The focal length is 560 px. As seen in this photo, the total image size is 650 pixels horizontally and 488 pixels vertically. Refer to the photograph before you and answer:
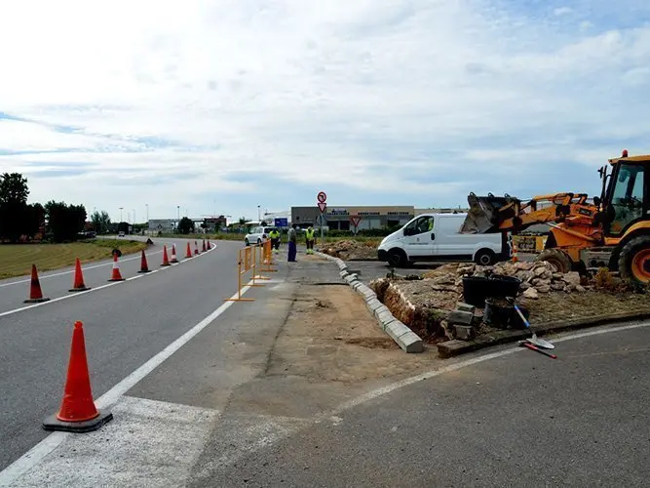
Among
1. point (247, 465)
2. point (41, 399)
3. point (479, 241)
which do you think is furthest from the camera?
point (479, 241)

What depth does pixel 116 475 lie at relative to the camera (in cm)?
380

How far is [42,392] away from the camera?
18.5 feet

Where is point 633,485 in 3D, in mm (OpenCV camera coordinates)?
(2003, 1565, 3660)

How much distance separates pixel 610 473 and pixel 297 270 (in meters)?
17.5

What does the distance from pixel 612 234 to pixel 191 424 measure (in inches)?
450

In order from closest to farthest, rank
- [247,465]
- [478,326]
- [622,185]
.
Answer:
[247,465] → [478,326] → [622,185]

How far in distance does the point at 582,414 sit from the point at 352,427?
2.07 metres

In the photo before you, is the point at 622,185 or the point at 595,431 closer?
the point at 595,431

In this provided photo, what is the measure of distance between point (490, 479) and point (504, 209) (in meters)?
12.1

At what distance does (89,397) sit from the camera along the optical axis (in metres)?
4.80

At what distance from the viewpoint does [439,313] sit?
8.72 m

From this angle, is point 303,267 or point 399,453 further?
point 303,267

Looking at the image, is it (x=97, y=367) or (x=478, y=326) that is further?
(x=478, y=326)

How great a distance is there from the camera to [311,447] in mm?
4300

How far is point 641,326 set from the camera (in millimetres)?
8486

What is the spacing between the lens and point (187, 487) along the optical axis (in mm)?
3627

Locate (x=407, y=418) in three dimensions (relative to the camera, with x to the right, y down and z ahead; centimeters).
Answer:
(72, 152, 491)

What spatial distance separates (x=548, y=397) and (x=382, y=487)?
2.52 metres

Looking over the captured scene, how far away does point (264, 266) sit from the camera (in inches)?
896

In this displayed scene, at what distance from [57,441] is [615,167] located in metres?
12.5

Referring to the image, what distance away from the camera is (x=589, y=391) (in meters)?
5.59

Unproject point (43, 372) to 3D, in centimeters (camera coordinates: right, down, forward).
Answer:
(-323, 147, 643)
